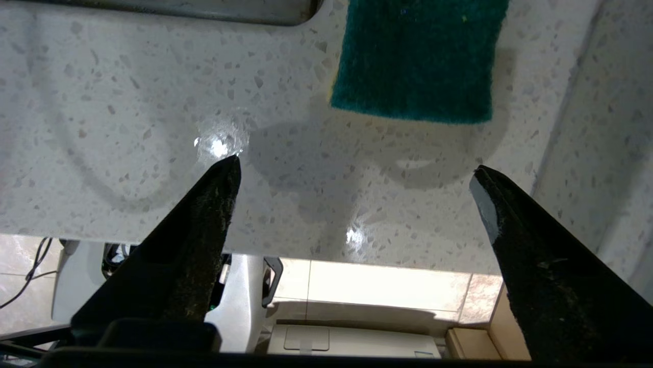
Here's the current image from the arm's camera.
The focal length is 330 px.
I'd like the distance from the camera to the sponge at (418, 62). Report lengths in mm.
It's 118 mm away.
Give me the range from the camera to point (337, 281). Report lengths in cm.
Roughly 116.0 cm from the viewpoint.
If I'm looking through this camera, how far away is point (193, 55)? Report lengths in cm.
That's 12.9 cm.
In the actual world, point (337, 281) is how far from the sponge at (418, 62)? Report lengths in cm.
Looks like 111.0 cm.
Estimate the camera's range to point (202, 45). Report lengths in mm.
Roughly 128 mm.
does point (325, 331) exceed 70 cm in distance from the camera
yep
